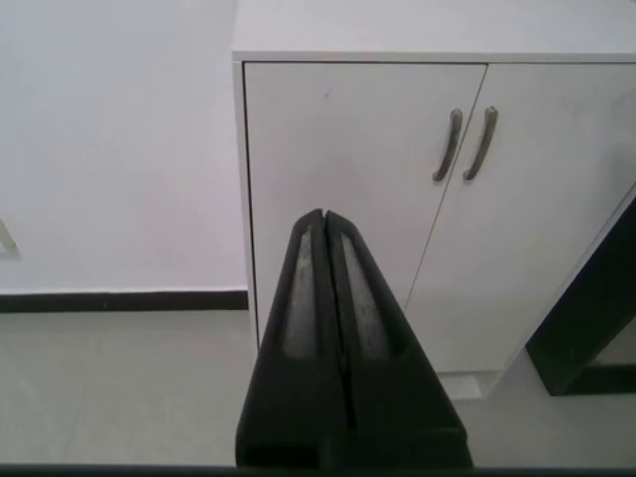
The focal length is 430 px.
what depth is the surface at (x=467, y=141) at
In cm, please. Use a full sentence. The z-distance from the camera to the surface at (x=467, y=141) is 56.5 cm.
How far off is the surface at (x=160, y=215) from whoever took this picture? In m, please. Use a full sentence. From the lens, the surface at (x=160, y=215) is about 0.984 m away.
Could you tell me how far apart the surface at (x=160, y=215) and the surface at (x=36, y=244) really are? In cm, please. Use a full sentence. The estimated distance from the surface at (x=36, y=244) to the surface at (x=160, y=215) is 33.2 cm.
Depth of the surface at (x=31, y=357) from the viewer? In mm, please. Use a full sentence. The range from the camera to the surface at (x=31, y=357) is 1081 mm.
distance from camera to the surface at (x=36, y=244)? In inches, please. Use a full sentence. From the viewpoint of this photo, the surface at (x=36, y=244) is 39.8 in away.
